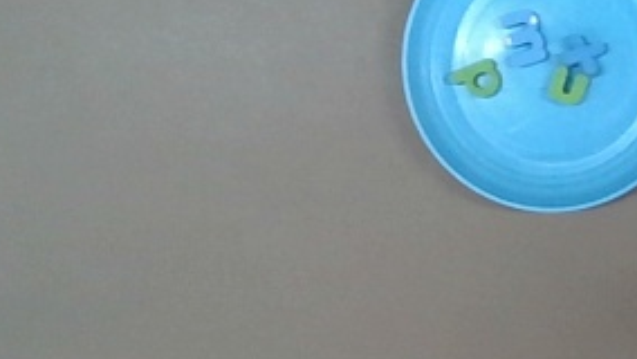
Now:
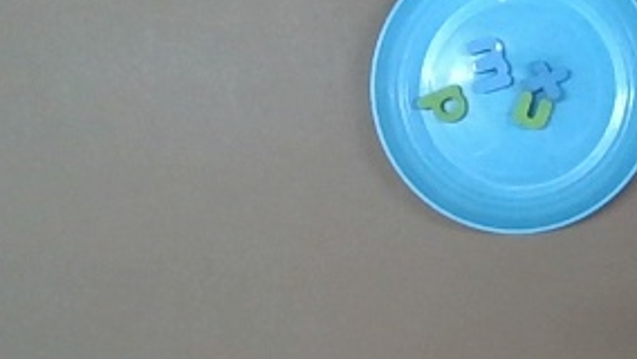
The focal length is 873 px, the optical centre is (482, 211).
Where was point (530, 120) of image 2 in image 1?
[565, 95]
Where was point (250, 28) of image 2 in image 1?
[279, 0]
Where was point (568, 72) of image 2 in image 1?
[605, 46]
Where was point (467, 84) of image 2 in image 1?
[501, 58]
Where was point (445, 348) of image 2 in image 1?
[476, 327]
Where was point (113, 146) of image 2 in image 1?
[141, 121]
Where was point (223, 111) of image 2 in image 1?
[252, 85]
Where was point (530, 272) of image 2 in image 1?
[564, 251]
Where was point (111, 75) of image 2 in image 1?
[138, 48]
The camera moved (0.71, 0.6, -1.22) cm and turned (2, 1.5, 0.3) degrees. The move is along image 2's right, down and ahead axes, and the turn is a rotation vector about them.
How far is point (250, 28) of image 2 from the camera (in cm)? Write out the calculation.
In image 1: (279, 0)
Lens distortion: small
Corrected for the turn = (279, 0) rotated by (-2, -1.5, -0.3) degrees = (255, 32)
Shift in x = 255 − 250 = 5 px, too small to triangulate
Depth by eye ≈ 62.3 cm
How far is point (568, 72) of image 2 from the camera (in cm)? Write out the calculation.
In image 1: (605, 46)
Lens distortion: small
Corrected for the turn = (605, 46) rotated by (-2, -1.5, -0.3) degrees = (580, 77)
Shift in x = 580 − 568 = 12 px
Pixels from centre = 580 − 482 = 98 px
Depth = (focal length × move right − pixels from centre × move ahead) ÷ shift = (873 × 0.71 − 98 × (-1.22)) ÷ 12 = (619.83 − (-119.56)) ÷ 12 = 739.39 ÷ 12 = 61.6 cm
